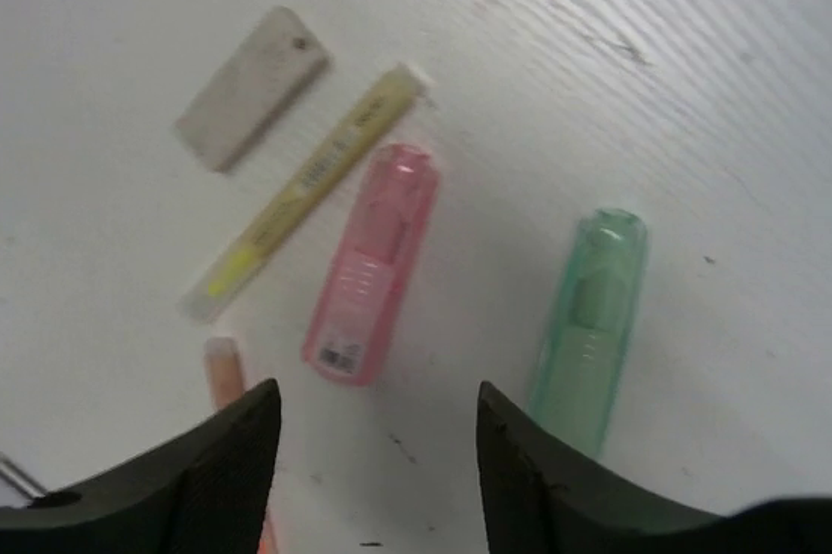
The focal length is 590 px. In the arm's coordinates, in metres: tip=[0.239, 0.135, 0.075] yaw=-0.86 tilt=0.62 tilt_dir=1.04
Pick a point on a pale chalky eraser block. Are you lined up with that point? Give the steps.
Pale chalky eraser block: pixel (275, 62)
Going straight down, the gripper lands at: (425, 320)
Offset right in the picture ≈ -0.046 m
Offset up in the picture ≈ 0.084 m
Picture right, in the arm's axes = (cos(yaw), sin(yaw)) = (cos(-0.86), sin(-0.86)) = (0.652, -0.758)
Picture up, in the arm's axes = (-sin(yaw), cos(yaw)) = (0.758, 0.652)
Move = offset right × picture right + offset up × picture up = -0.046 × (0.652, -0.758) + 0.084 × (0.758, 0.652) = (0.034, 0.090) m
New position = tip + move = (0.239, 0.135) + (0.034, 0.090) = (0.273, 0.225) m
Distance to move = √(0.034² + 0.090²) = 0.096 m
Lined up (within 0.02 m)? 0.096 ≥ 0.02, so no
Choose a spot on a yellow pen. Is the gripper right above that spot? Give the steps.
Yellow pen: pixel (396, 91)
Going straight down, the gripper lands at: (425, 320)
Offset right in the picture ≈ -0.009 m
Offset up in the picture ≈ 0.076 m
Picture right, in the arm's axes = (cos(yaw), sin(yaw)) = (cos(-0.86), sin(-0.86)) = (0.652, -0.758)
Picture up, in the arm's axes = (-sin(yaw), cos(yaw)) = (0.758, 0.652)
Move = offset right × picture right + offset up × picture up = -0.009 × (0.652, -0.758) + 0.076 × (0.758, 0.652) = (0.052, 0.056) m
New position = tip + move = (0.239, 0.135) + (0.052, 0.056) = (0.291, 0.191) m
Distance to move = √(0.052² + 0.056²) = 0.076 m
Lined up (within 0.02 m)? 0.076 ≥ 0.02, so no
